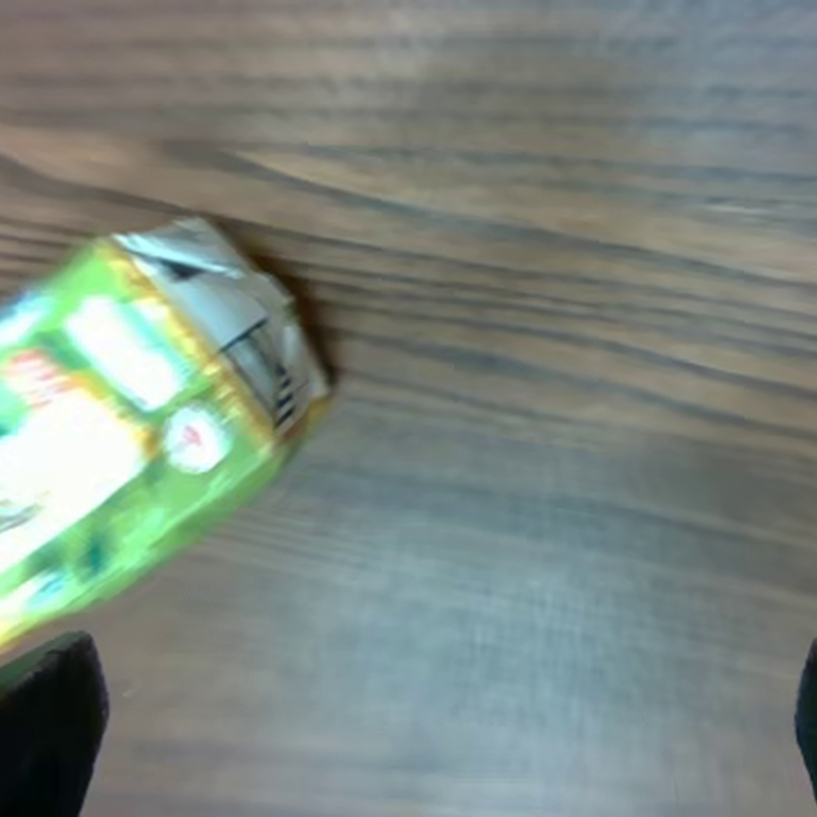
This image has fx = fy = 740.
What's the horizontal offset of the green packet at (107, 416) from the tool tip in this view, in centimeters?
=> 7 cm left
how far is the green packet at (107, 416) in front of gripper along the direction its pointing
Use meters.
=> 0.06 m
